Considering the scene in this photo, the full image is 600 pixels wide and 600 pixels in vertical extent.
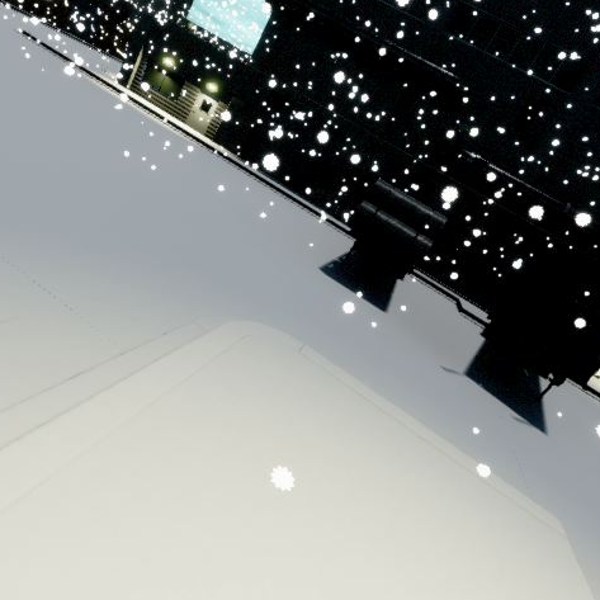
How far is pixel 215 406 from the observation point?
4.15 m

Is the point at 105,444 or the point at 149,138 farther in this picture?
the point at 149,138

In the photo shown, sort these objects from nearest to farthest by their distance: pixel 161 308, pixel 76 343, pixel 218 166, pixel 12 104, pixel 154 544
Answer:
pixel 154 544 < pixel 76 343 < pixel 161 308 < pixel 12 104 < pixel 218 166

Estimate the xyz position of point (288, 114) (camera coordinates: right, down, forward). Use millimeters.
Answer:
(-696, -11040, 23436)

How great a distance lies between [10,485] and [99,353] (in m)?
1.92

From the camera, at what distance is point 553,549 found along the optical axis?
17.2 feet

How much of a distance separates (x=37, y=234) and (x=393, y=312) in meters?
9.49

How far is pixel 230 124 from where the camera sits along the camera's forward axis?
24019 mm

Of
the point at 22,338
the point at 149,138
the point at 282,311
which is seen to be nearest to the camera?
the point at 22,338

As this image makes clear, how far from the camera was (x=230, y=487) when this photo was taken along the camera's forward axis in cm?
343

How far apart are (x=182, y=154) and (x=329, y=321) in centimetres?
1203

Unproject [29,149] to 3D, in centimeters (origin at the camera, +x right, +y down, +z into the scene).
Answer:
(-572, -320, 829)

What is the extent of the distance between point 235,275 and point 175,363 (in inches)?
160

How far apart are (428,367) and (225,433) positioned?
6.82m

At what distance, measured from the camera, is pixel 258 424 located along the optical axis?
14.0 ft

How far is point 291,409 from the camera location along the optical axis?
4803 mm

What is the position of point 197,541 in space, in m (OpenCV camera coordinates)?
(-0.71, 1.65, 2.90)

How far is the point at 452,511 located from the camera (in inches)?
188

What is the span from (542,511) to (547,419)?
20.1 ft

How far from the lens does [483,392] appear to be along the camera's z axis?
33.5 feet

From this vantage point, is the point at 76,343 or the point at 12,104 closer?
the point at 76,343

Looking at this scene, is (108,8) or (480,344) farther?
(108,8)

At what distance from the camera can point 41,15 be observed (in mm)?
41663
